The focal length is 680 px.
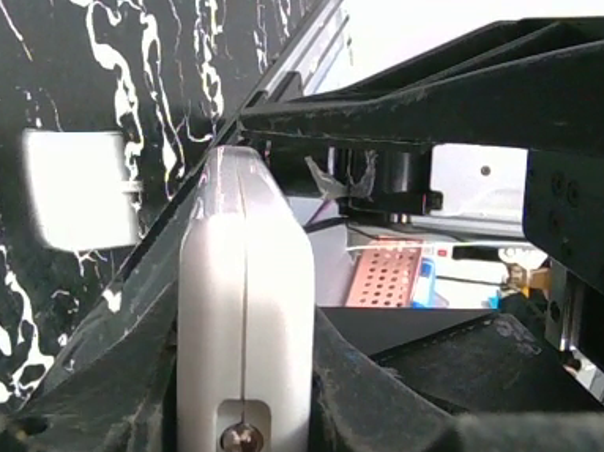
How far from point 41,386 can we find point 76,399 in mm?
259

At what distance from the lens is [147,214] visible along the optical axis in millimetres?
395

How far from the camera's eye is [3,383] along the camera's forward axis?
28.7cm

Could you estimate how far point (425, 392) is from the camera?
15.5 cm

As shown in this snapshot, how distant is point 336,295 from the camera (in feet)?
2.863

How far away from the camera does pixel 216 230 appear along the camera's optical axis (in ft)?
0.283

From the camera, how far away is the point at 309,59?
66.7 centimetres

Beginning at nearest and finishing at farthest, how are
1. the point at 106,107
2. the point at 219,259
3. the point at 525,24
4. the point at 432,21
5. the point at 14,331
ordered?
the point at 219,259
the point at 525,24
the point at 14,331
the point at 106,107
the point at 432,21

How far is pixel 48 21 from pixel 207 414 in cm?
25.8

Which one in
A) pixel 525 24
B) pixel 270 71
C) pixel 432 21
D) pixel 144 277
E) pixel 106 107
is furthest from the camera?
pixel 432 21

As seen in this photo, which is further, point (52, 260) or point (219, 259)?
point (52, 260)

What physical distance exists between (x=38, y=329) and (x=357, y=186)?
0.229 meters

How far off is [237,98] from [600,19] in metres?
0.389

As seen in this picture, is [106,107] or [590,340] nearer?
[590,340]

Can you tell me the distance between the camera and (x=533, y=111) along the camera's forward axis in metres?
0.127

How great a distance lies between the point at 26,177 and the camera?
0.952 ft

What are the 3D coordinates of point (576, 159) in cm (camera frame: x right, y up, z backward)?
(6.5, 1.6, -16.8)

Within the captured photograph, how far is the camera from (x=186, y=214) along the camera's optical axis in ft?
1.483

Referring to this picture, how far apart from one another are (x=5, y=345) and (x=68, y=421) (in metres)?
0.240

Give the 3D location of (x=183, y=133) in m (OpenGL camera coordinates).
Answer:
(-0.076, 0.059, -0.431)

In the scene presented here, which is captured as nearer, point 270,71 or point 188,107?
point 188,107

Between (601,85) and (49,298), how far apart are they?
265mm

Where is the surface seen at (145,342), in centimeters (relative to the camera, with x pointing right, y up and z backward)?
(-2.4, -1.8, -10.3)
